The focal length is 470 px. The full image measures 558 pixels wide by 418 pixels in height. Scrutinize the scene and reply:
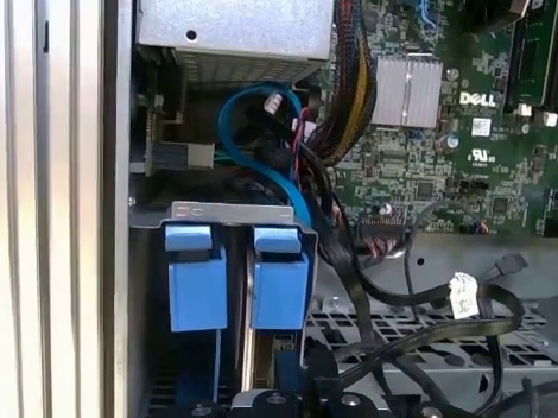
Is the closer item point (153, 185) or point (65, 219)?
point (153, 185)

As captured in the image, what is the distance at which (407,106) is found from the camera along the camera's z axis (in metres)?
0.30

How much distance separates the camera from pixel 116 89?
14.5 cm

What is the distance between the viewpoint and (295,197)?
0.717 ft

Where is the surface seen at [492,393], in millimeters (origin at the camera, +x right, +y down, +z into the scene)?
(117, 101, 255)

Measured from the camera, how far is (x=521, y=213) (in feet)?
1.11

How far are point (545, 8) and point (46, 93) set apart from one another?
1.040 feet

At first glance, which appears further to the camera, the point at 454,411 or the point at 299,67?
the point at 299,67

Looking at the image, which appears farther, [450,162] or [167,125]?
[450,162]

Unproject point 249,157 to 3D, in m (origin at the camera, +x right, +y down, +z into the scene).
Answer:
(-0.014, -0.025, 0.229)

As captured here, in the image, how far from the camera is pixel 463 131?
0.32 meters

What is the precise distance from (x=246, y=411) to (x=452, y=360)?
19.4cm

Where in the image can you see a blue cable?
(223, 125)

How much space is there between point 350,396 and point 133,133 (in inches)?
4.23

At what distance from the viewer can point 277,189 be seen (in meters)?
0.22

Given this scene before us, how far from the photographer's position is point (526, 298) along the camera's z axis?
36.1 centimetres

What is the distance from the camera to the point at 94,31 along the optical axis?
299 millimetres

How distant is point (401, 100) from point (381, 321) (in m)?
0.15
